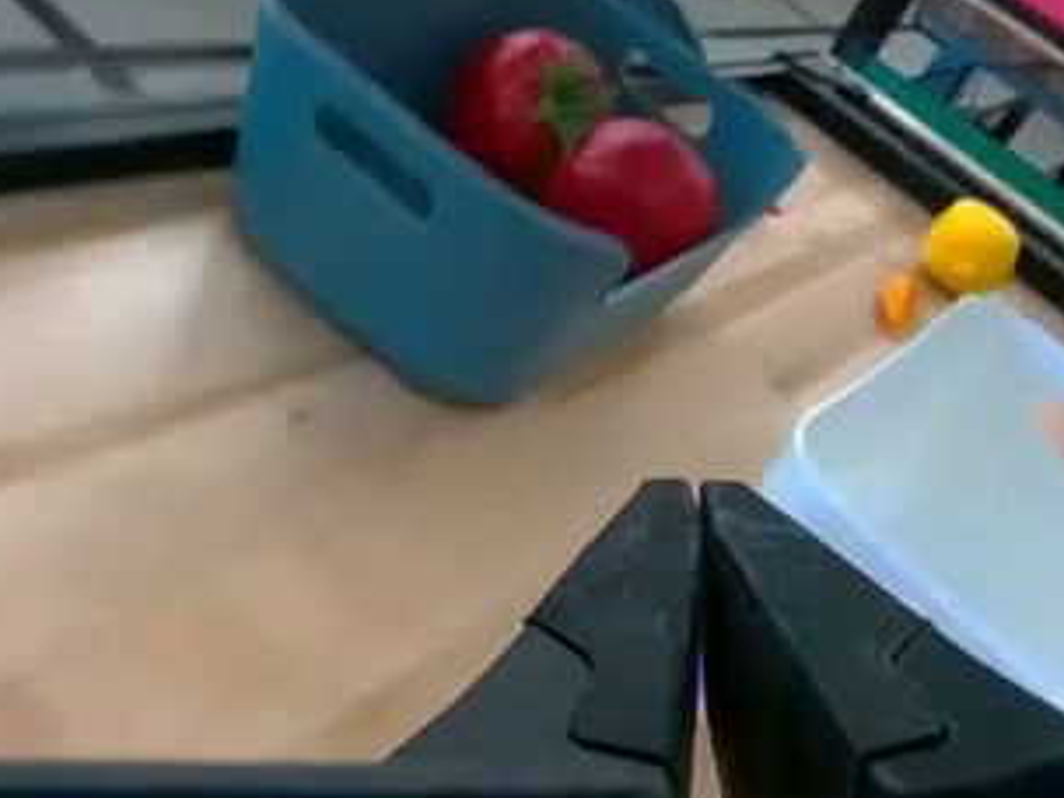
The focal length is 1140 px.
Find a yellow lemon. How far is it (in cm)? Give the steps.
Position in the image: (971, 243)
Opposite edges: (950, 292), (992, 207)
Apparent size = √((992 − 950)² + (292 − 207)²) = 95 px
Actual size ≈ 5.3 cm
Distance from the camera = focal length × actual size ÷ apparent size = 1140 × 5.3 ÷ 95 = 63.6 cm
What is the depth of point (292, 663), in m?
0.256
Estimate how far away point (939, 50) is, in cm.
191.9
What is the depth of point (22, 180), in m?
0.332
